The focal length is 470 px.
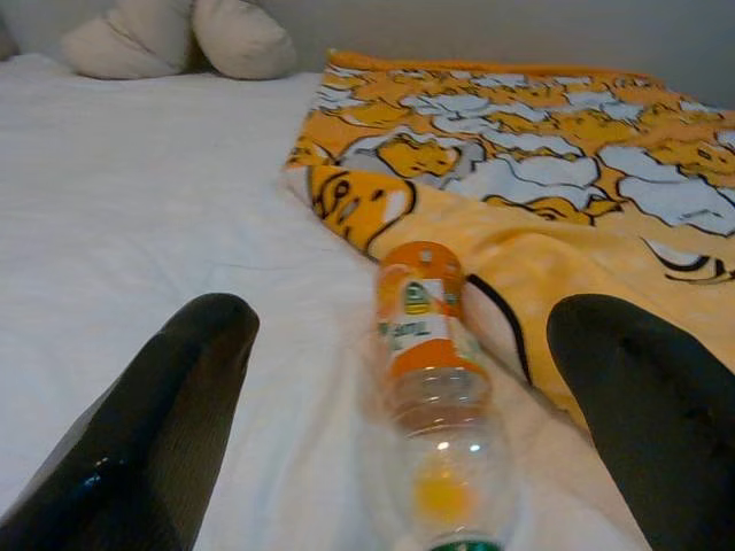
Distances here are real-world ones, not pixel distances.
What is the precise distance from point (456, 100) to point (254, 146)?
385 millimetres

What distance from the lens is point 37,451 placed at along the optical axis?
22.0 cm

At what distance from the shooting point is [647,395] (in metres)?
0.072

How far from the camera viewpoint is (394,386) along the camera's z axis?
0.730 feet

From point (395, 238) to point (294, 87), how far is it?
64.8 centimetres

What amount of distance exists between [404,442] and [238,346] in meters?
0.160

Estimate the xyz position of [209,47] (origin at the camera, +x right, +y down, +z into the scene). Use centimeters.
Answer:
(-32.9, -45.8, 93.5)

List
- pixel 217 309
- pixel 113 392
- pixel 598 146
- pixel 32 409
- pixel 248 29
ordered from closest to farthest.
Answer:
pixel 113 392 < pixel 217 309 < pixel 32 409 < pixel 598 146 < pixel 248 29

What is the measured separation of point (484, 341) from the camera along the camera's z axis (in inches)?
10.85

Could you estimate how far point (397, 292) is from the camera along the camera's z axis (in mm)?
256

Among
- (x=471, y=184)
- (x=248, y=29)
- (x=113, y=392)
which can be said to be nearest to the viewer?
(x=113, y=392)

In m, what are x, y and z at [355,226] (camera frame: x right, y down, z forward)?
(-0.013, -0.038, 0.382)

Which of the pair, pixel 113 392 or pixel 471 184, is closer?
pixel 113 392

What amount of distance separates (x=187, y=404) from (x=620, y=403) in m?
0.071

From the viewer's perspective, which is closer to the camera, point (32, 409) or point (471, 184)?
point (32, 409)

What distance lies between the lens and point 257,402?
24.8 centimetres

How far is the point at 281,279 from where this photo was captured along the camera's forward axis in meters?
0.346

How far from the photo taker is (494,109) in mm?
761

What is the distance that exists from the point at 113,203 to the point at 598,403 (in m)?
0.479

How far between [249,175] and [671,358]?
0.497m

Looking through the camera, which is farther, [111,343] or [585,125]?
[585,125]

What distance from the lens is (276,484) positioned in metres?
0.209

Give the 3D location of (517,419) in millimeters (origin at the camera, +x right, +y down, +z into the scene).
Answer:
(76, 76, 240)
